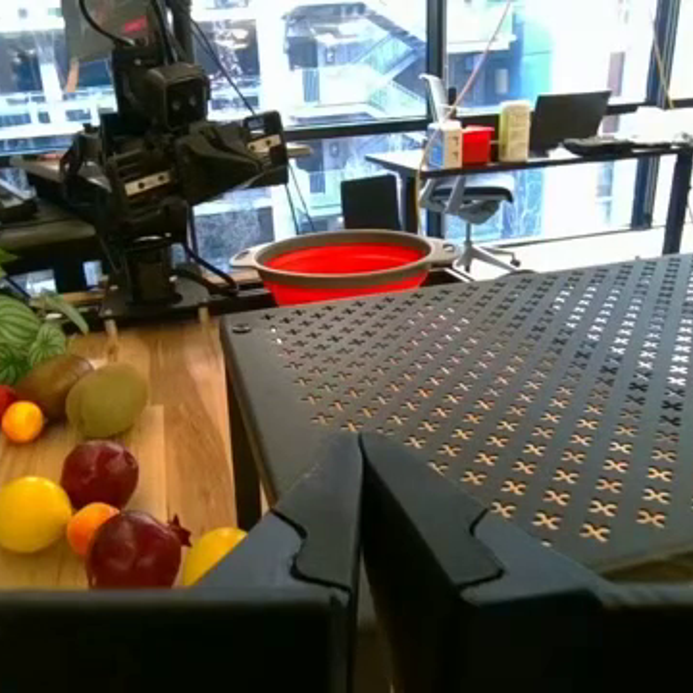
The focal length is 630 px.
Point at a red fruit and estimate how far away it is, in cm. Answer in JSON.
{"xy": [99, 478], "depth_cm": 39.7}
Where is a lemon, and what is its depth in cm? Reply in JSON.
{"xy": [31, 507], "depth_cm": 36.5}
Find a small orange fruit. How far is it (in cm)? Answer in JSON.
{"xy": [83, 526], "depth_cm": 35.7}
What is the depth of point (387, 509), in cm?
8.2
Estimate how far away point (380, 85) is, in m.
3.552
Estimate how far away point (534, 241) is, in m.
3.881
